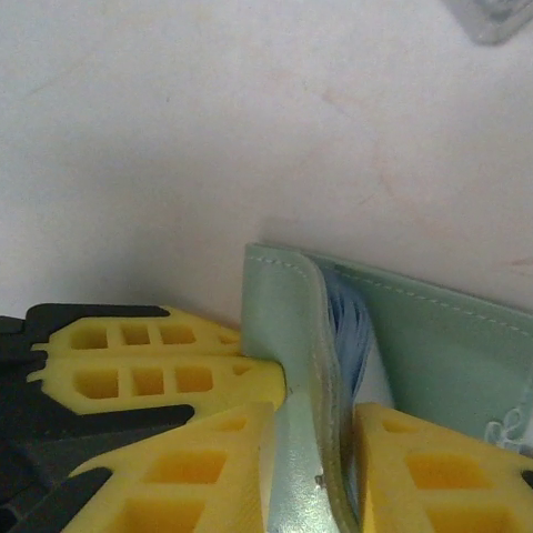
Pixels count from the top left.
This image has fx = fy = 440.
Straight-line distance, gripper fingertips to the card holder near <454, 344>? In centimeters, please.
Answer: Approx. 4.5 centimeters.
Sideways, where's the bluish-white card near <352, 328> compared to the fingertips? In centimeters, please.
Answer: 1.0 centimeters to the right.
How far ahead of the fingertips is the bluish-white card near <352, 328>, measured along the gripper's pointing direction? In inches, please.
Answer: Approx. 1.1 inches.
